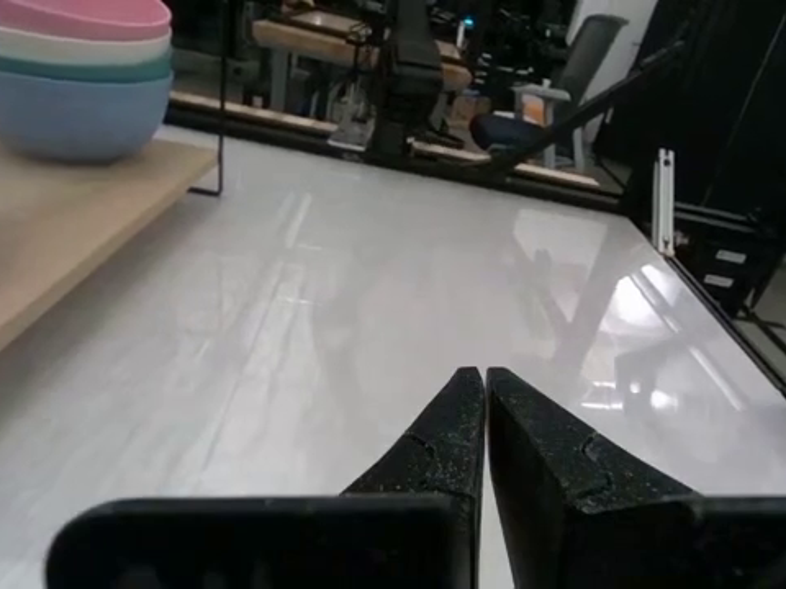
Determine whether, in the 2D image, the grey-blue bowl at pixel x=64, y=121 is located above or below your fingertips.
In the 2D image, the grey-blue bowl at pixel x=64, y=121 is above the fingertips.
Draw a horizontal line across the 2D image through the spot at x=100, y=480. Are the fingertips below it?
No.
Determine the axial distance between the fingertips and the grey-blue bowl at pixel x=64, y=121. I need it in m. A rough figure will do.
Along the gripper's pointing direction, the grey-blue bowl at pixel x=64, y=121 lies ahead of the fingertips by 0.30 m.
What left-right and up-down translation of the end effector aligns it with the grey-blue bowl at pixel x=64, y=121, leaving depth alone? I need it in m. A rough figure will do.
For a straight-on approach to the grey-blue bowl at pixel x=64, y=121, shift the end effector 0.28 m left and 0.05 m up.
